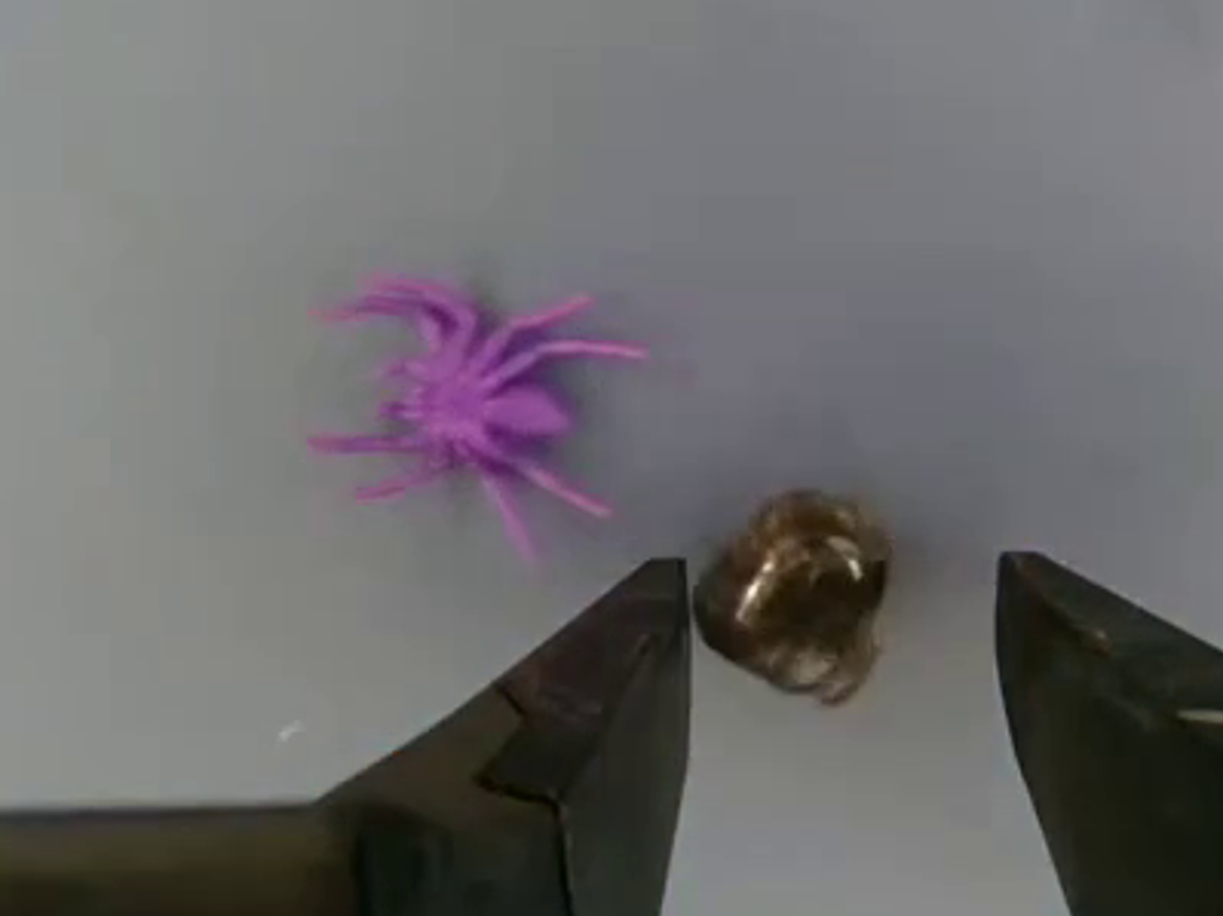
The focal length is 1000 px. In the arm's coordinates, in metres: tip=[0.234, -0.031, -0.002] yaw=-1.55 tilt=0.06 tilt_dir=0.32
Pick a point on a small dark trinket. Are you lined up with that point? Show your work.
Small dark trinket: at (795, 589)
Where the gripper would land: (836, 620)
Gap right in the picture ≈ -0.005 m
Gap up in the picture ≈ 0.006 m
Picture right, in the arm's axes = (cos(yaw), sin(yaw)) = (cos(-1.55), sin(-1.55)) = (0.021, -1.000)
Picture up, in the arm's axes = (-sin(yaw), cos(yaw)) = (1.000, 0.021)
Move = gap right * picture right + gap up * picture up = -0.005 * (0.021, -1.000) + 0.006 * (1.000, 0.021) = (0.006, 0.005) m
New position = tip + move = (0.234, -0.031) + (0.006, 0.005) = (0.240, -0.026) m
Distance to move = sqrt(0.006^2 + 0.005^2) = 0.008 m
Lined up (within 0.02 m)? 0.008 < 0.02, so yes
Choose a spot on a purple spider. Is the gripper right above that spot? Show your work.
Purple spider: at (470, 399)
Where the gripper would land: (836, 620)
Gap right in the picture ≈ -0.038 m
Gap up in the picture ≈ 0.025 m
Picture right, in the arm's axes = (cos(yaw), sin(yaw)) = (cos(-1.55), sin(-1.55)) = (0.021, -1.000)
Picture up, in the arm's axes = (-sin(yaw), cos(yaw)) = (1.000, 0.021)
Move = gap right * picture right + gap up * picture up = -0.038 * (0.021, -1.000) + 0.025 * (1.000, 0.021) = (0.024, 0.039) m
New position = tip + move = (0.234, -0.031) + (0.024, 0.039) = (0.258, 0.008) m
Distance to move = sqrt(0.024^2 + 0.039^2) = 0.046 m
Lined up (within 0.02 m)? 0.046 >= 0.02, so no
